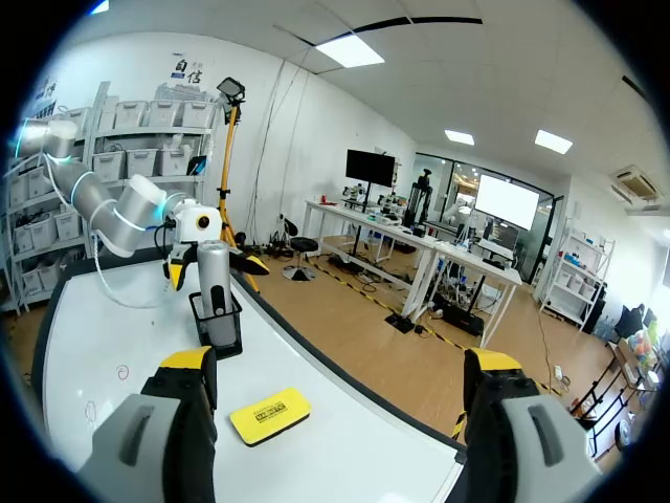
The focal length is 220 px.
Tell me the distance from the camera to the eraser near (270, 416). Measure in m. 0.22
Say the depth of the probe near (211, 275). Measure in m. 0.27
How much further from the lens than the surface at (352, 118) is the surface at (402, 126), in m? 0.93
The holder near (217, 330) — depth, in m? 0.29
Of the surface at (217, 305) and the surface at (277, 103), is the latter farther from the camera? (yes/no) yes
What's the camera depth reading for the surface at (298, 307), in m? 1.81
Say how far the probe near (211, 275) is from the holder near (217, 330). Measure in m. 0.09
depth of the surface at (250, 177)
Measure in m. 2.41
